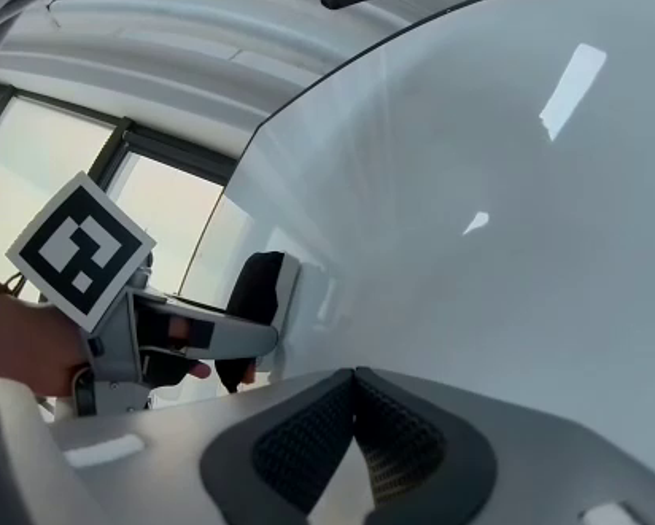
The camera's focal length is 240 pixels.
Point (239, 221) — depth (metres)? Round it. Return JSON. Answer: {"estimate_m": 0.46}
Point (147, 134) and point (306, 34): which of them is farther from the lens? Return JSON. Answer: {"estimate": "point (147, 134)"}
Please report the distance between the lens and point (226, 96). Answer in metres. Round it. Return JSON. Answer: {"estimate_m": 0.96}
Which is at less depth: point (248, 159) or point (185, 139)? Return JSON. Answer: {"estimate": "point (248, 159)"}
